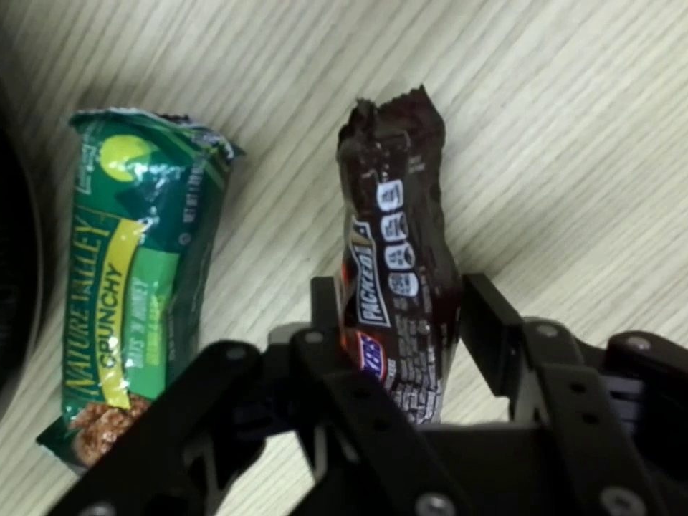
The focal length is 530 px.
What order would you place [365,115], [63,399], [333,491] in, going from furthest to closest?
[63,399] → [365,115] → [333,491]

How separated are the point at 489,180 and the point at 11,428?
210 mm

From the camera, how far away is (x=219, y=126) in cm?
16.6

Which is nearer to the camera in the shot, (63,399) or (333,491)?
(333,491)

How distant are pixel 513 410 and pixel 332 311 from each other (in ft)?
0.170

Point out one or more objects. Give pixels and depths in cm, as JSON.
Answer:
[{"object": "green bar", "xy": [136, 286], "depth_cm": 14.9}, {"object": "brown bar", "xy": [400, 236], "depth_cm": 14.3}]

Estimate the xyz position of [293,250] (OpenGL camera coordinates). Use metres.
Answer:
(-0.018, 0.003, -0.180)

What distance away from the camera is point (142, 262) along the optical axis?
5.79 inches

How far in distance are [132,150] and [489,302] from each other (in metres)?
0.107

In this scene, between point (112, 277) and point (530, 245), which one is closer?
point (112, 277)

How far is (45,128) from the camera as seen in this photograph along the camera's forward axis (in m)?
0.167

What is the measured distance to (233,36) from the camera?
0.158 metres

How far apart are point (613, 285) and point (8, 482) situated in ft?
0.826

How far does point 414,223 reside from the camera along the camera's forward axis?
0.143 meters

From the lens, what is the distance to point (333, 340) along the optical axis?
4.97 inches

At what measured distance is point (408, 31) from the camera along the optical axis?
0.157 m

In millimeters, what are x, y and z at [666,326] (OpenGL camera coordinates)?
(109, -23, -188)

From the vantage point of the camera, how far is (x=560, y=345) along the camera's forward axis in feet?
0.415
